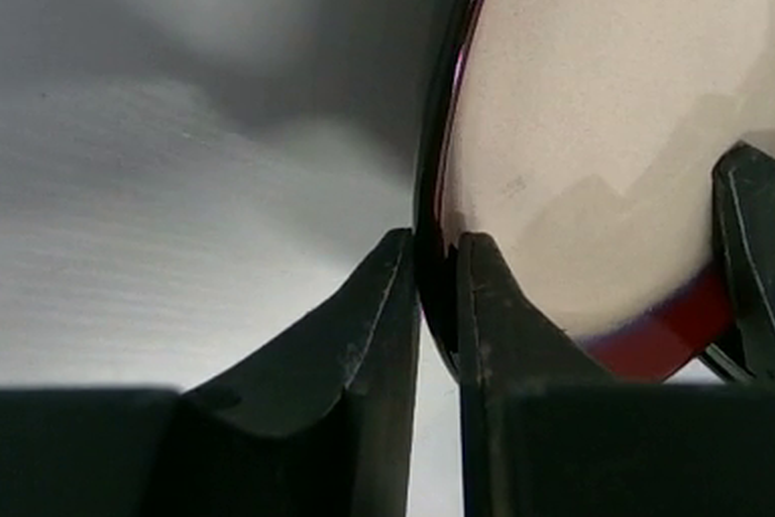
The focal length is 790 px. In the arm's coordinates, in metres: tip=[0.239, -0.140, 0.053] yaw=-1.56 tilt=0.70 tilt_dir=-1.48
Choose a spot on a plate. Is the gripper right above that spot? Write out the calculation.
Plate: pixel (701, 1)
Going straight down, the gripper lands at: (334, 135)
Gap right in the picture: about 0.085 m
Gap up in the picture: about 0.010 m
Picture right, in the arm's axes = (cos(yaw), sin(yaw)) = (cos(-1.56), sin(-1.56)) = (0.011, -1.000)
Picture up, in the arm's axes = (-sin(yaw), cos(yaw)) = (1.000, 0.011)
Move = gap right * picture right + gap up * picture up = 0.085 * (0.011, -1.000) + 0.010 * (1.000, 0.011) = (0.011, -0.085) m
Goal = tip + move = (0.239, -0.140) + (0.011, -0.085) = (0.250, -0.225) m
Length of the move = sqrt(0.011^2 + (-0.085)^2) = 0.086 m
Lined up (within 0.02 m)? 0.086 >= 0.02, so no
